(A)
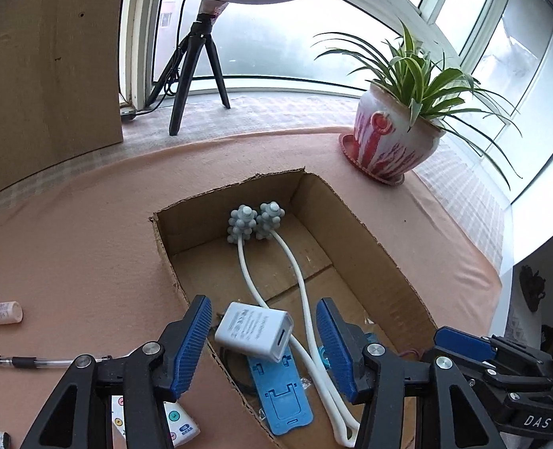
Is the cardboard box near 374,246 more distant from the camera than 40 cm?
No.
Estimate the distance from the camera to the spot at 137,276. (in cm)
19.5 cm.
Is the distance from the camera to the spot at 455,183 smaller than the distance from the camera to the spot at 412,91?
No.
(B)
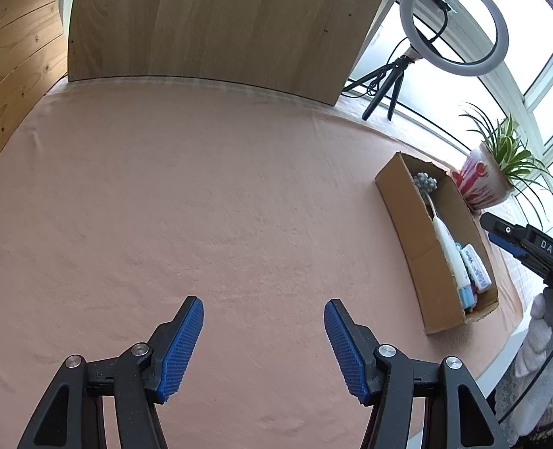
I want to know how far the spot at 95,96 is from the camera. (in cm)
27.1 cm.
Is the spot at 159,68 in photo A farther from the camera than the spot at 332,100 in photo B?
No.
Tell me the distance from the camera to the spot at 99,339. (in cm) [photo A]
14.9 cm.
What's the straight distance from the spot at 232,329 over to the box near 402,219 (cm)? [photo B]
26.3 cm.
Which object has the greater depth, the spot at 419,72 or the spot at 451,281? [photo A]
The spot at 451,281.
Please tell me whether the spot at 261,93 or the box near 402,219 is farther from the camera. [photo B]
The spot at 261,93.
